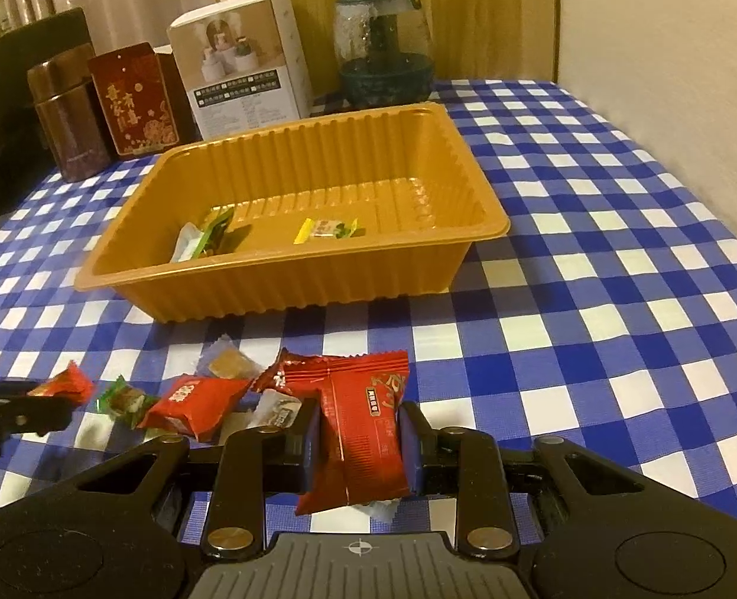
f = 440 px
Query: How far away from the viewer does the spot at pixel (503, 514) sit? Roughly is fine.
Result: 6 cm
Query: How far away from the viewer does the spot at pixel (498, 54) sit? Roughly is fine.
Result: 58 cm
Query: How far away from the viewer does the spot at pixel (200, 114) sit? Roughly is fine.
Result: 50 cm
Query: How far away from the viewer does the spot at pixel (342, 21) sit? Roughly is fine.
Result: 46 cm
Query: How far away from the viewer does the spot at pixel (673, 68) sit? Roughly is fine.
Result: 33 cm
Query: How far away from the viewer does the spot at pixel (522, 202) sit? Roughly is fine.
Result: 36 cm
